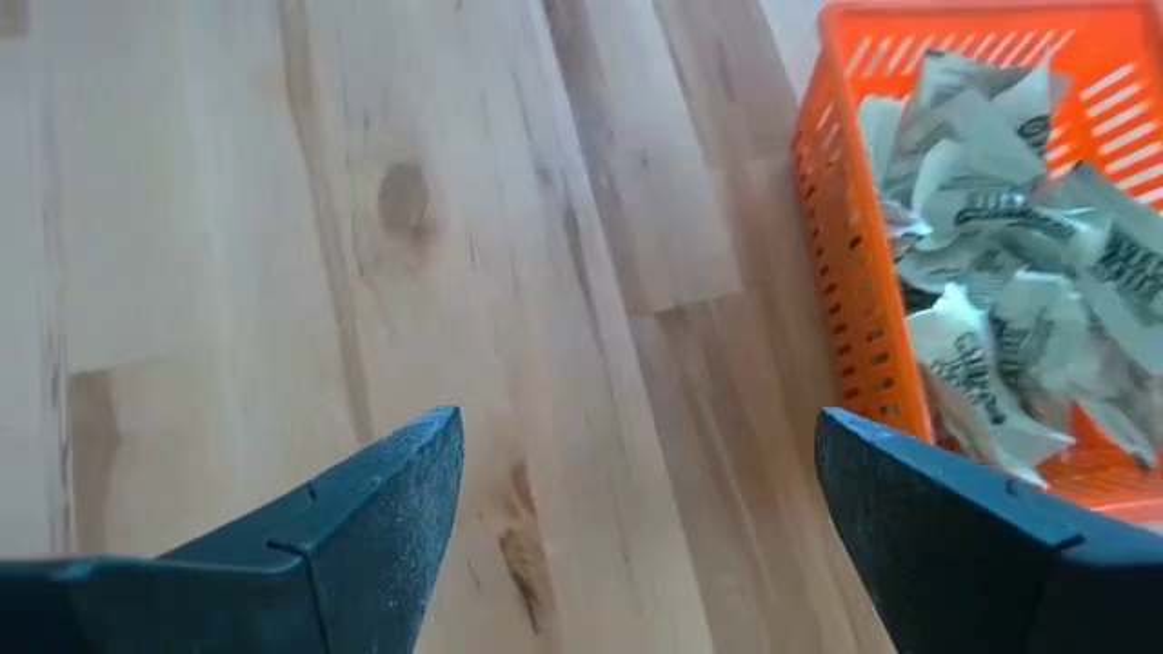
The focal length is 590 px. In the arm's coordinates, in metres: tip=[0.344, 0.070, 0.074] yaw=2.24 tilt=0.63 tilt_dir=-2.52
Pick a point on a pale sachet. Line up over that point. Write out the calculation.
Pale sachet: at (1003, 436)
Where the gripper would land: (613, 457)
Error right in the picture ≈ 0.108 m
Error up in the picture ≈ 0.004 m
Picture right, in the arm's axes = (cos(yaw), sin(yaw)) = (cos(2.24), sin(2.24)) = (-0.620, 0.784)
Picture up, in the arm's axes = (-sin(yaw), cos(yaw)) = (-0.784, -0.620)
Move = error right × picture right + error up × picture up = 0.108 × (-0.620, 0.784) + 0.004 × (-0.784, -0.620) = (-0.070, 0.082) m
Target = tip + move = (0.344, 0.070) + (-0.070, 0.082) = (0.274, 0.152) m
Length of the move = √((-0.070)² + 0.082²) = 0.108 m
Lined up already (within 0.02 m)? 0.108 ≥ 0.02, so no
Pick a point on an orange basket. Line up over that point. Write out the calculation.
Orange basket: at (1100, 39)
Where the gripper would land: (613, 457)
Error right in the picture ≈ 0.155 m
Error up in the picture ≈ 0.131 m
Picture right, in the arm's axes = (cos(yaw), sin(yaw)) = (cos(2.24), sin(2.24)) = (-0.620, 0.784)
Picture up, in the arm's axes = (-sin(yaw), cos(yaw)) = (-0.784, -0.620)
Move = error right × picture right + error up × picture up = 0.155 × (-0.620, 0.784) + 0.131 × (-0.784, -0.620) = (-0.199, 0.040) m
Target = tip + move = (0.344, 0.070) + (-0.199, 0.040) = (0.145, 0.110) m
Length of the move = √((-0.199)² + 0.040²) = 0.203 m
Lined up already (within 0.02 m)? 0.203 ≥ 0.02, so no
